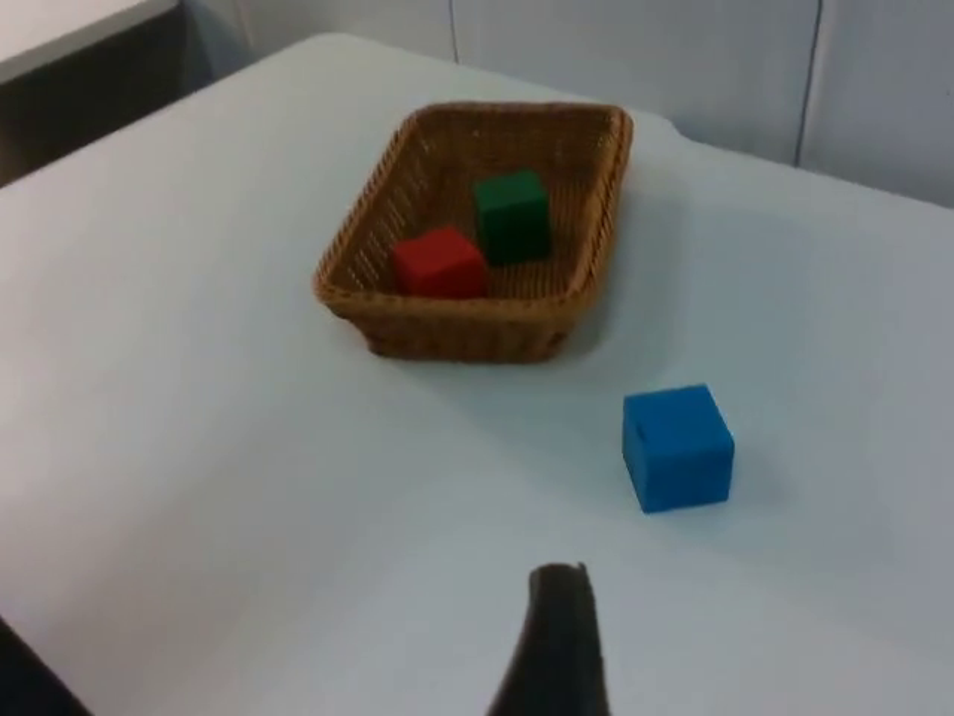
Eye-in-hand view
(1) Tell me how wide the green cube @ (512,202) is. Reply in plain English.
Solution: About 5.3 centimetres across.
(2) Do you know how wide the blue cube @ (677,439) is? Reply in plain English.
Solution: Close to 6.5 centimetres.
(3) Range to the blue cube @ (677,439)? Reply in plain English.
Solution: Estimated at 49.5 centimetres.
(4) Report the depth value at the basket. Reply in plain English.
Solution: Its depth is about 80.0 centimetres.
